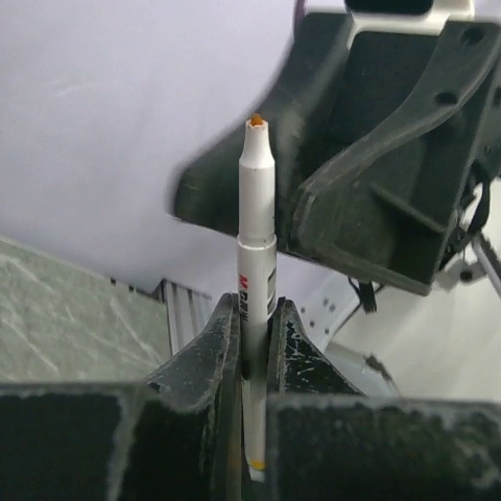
Query: What's the spacing between the jaw tips and the white pen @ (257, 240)?
Result: 1.9 inches.
